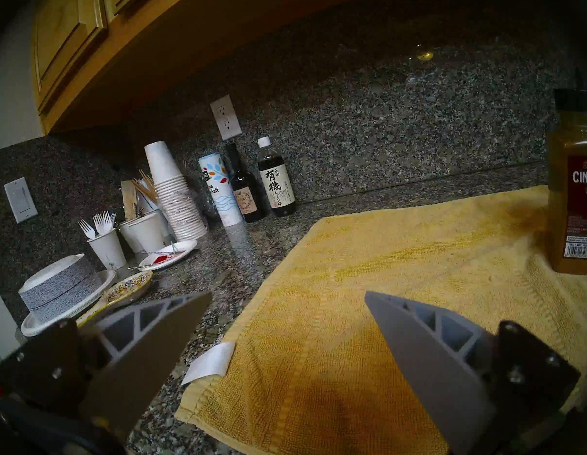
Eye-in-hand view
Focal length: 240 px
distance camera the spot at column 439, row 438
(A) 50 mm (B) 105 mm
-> (B)
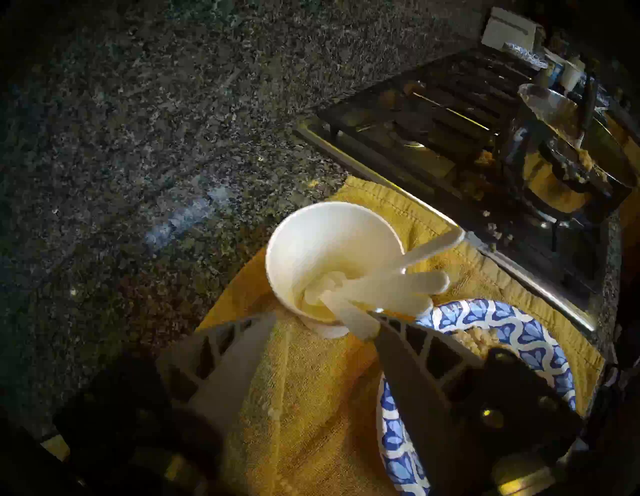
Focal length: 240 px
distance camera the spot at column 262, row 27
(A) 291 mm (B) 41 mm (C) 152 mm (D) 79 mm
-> (A)
